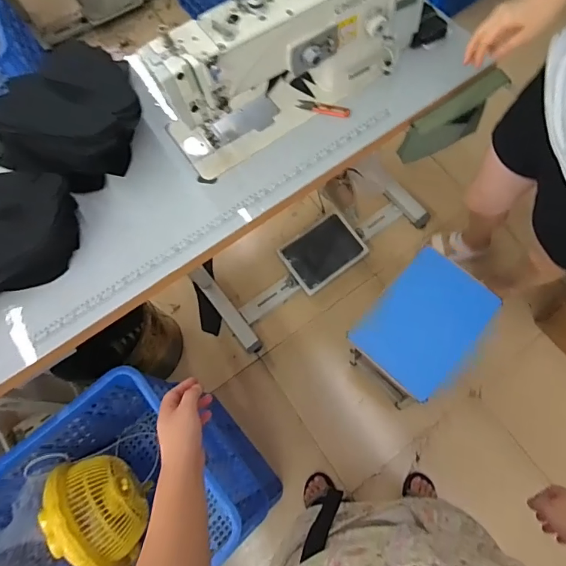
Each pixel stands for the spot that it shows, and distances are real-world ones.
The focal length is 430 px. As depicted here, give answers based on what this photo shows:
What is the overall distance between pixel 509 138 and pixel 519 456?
0.969 m

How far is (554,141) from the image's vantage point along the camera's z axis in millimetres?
647

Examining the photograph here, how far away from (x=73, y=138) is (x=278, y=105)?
406 mm

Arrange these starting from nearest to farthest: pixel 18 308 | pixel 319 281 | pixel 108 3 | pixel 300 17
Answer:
1. pixel 300 17
2. pixel 18 308
3. pixel 319 281
4. pixel 108 3

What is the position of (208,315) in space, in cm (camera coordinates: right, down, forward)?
(-25.4, 10.6, 152.5)

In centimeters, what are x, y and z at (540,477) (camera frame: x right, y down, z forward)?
(75.1, 56.3, 122.6)

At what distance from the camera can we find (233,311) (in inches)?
59.33

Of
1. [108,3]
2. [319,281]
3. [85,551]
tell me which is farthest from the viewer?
[108,3]

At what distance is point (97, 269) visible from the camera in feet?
2.671

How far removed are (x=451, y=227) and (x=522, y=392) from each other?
1.998 feet

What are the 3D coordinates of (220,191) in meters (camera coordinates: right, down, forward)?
(-0.123, -0.186, 0.861)

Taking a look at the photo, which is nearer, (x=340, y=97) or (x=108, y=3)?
(x=340, y=97)

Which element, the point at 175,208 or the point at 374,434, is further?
the point at 374,434

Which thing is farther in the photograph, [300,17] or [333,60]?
[333,60]

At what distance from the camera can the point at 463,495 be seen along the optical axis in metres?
1.289

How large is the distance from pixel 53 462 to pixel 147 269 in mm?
501

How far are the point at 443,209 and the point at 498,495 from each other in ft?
3.009

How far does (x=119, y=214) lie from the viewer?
0.847m

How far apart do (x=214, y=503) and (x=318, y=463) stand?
0.625 metres

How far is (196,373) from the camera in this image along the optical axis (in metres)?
1.547

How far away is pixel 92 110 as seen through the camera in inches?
31.85

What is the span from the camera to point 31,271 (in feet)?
2.598

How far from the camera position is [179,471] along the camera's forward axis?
1.774ft
